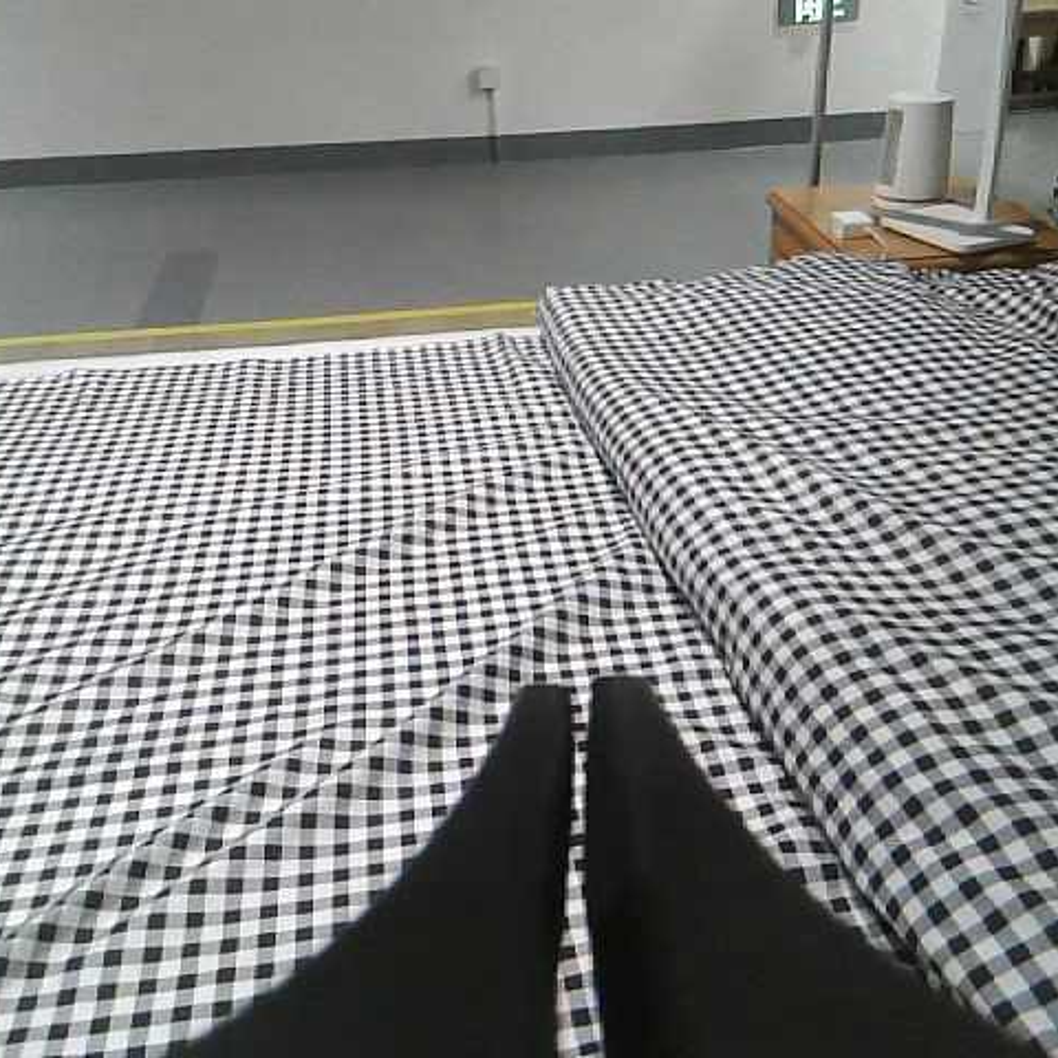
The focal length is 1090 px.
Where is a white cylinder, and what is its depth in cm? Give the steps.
Pixel: (922, 115)
Endpoints: (884, 145), (950, 151)
Size in the image = sqrt((950 - 884)**2 + (151 - 145)**2) = 66 px
True size ~ 11.4 cm
Depth = focal length * true size / size in the image = 1090 * 11.4 / 66 = 188.3 cm
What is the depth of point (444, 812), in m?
0.711
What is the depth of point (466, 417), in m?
1.248
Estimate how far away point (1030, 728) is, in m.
0.637
